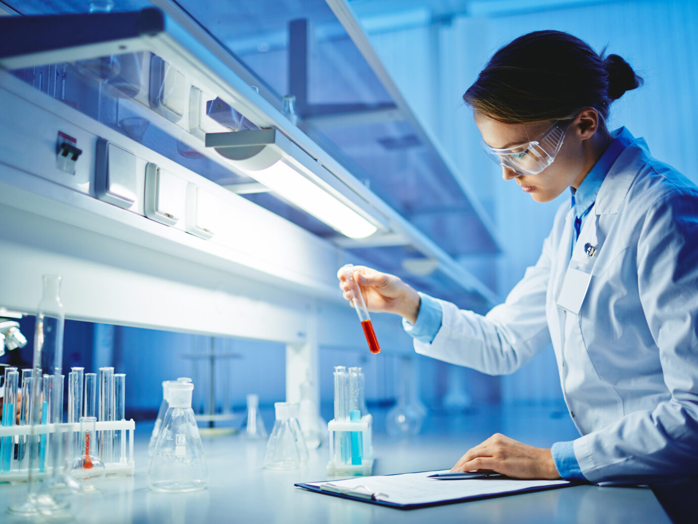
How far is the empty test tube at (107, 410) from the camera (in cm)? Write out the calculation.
Opposite edges: (106, 367), (105, 463)
Physical span: about 19.7 cm
Apparent span = sqrt((106 - 105)^2 + (463 - 367)^2) = 96 px
Focal length: about 570 px
Depth = focal length * physical span / apparent span = 570 * 19.7 / 96 = 117.0 cm
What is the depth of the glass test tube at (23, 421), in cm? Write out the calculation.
Opposite edges: (27, 368), (21, 469)
Physical span: about 18.5 cm
Apparent span = sqrt((27 - 21)^2 + (469 - 368)^2) = 101 px
Depth = focal length * physical span / apparent span = 570 * 18.5 / 101 = 104.4 cm
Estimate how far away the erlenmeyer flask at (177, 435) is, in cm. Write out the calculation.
Opposite edges: (178, 380), (177, 491)
Physical span: about 20.6 cm
Apparent span = sqrt((178 - 177)^2 + (491 - 380)^2) = 111 px
Depth = focal length * physical span / apparent span = 570 * 20.6 / 111 = 105.8 cm
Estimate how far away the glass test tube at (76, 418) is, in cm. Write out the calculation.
Opposite edges: (75, 366), (71, 461)
Physical span: about 18.5 cm
Apparent span = sqrt((75 - 71)^2 + (461 - 366)^2) = 95 px
Depth = focal length * physical span / apparent span = 570 * 18.5 / 95 = 111.0 cm
